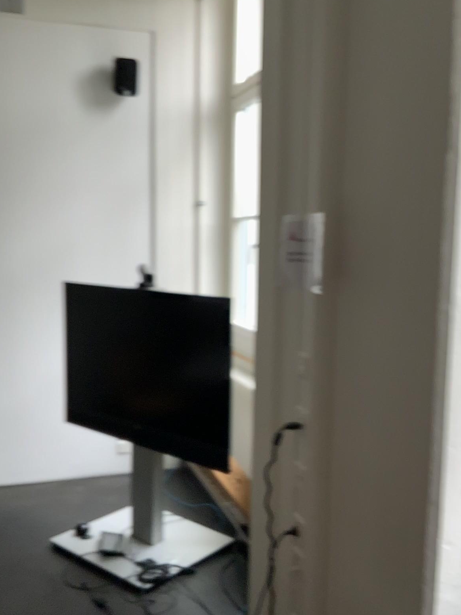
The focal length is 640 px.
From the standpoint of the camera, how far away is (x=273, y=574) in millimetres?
2458

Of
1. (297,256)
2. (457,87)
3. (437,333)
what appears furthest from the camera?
(297,256)

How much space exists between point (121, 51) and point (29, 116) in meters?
0.74

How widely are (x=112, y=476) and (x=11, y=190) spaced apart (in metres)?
2.01

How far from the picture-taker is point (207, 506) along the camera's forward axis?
390 centimetres

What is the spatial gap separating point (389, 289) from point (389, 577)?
2.52 feet

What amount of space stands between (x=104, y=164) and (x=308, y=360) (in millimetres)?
2733

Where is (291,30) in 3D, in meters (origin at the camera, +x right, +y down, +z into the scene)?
(0.22, -0.99, 2.30)

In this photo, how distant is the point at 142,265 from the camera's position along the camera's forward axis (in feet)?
14.5

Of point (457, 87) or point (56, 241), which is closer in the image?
point (457, 87)

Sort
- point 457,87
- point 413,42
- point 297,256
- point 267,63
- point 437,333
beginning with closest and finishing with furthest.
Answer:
point 457,87 < point 437,333 < point 413,42 < point 297,256 < point 267,63

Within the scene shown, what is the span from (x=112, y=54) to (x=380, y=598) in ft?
12.1

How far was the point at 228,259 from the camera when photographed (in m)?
4.62

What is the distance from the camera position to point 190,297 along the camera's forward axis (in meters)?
3.19

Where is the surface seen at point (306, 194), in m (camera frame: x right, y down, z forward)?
(0.26, -0.39, 2.22)

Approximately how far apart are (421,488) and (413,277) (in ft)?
1.68

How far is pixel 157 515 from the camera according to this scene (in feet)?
11.9

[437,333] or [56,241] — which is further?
[56,241]

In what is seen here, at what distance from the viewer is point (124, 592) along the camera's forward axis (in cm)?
296

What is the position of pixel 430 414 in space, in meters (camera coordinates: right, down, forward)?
(0.47, 0.25, 1.48)

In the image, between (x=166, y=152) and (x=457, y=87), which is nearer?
(x=457, y=87)

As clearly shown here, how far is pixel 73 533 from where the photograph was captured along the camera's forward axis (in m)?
3.61

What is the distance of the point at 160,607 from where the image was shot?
285 centimetres
